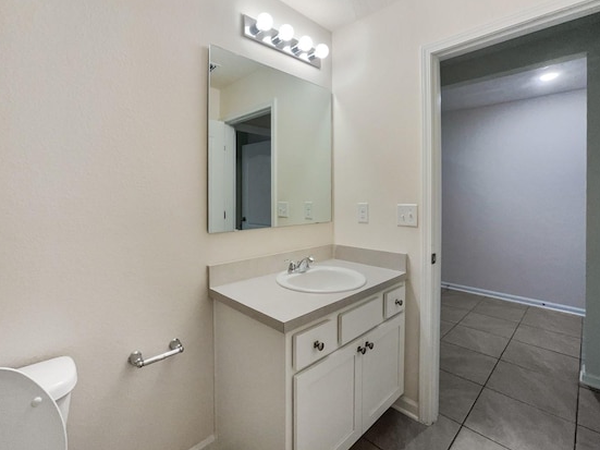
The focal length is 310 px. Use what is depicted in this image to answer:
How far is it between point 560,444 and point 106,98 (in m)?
2.47

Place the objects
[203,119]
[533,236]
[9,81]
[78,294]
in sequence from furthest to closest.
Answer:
[533,236] → [203,119] → [78,294] → [9,81]

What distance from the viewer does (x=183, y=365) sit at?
53.9 inches

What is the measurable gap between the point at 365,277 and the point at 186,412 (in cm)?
101

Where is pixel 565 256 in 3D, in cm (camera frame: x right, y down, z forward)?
(264, 31, 295)

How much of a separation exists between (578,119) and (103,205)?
384 cm

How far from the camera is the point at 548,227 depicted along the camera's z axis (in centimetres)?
302

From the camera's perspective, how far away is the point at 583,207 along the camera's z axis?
281cm

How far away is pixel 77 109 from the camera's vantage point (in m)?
1.05

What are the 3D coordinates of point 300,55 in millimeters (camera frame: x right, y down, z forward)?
(3, -971, 1717)

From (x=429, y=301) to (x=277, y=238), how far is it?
2.84ft

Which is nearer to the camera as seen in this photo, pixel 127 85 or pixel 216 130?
pixel 127 85

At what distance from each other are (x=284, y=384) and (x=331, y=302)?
33cm

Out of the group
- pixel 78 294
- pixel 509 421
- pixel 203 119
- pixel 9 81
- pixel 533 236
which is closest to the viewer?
pixel 9 81

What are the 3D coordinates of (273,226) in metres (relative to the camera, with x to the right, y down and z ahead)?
(-0.14, 0.00, 1.67)

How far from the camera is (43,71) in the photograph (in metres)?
0.98

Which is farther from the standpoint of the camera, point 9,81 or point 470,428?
point 470,428

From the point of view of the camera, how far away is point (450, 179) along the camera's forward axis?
365 centimetres

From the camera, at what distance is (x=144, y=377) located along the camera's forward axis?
1.26m

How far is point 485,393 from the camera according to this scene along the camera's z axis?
183cm

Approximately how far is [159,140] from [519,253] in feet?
11.8

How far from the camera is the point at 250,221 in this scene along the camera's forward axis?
1.58m
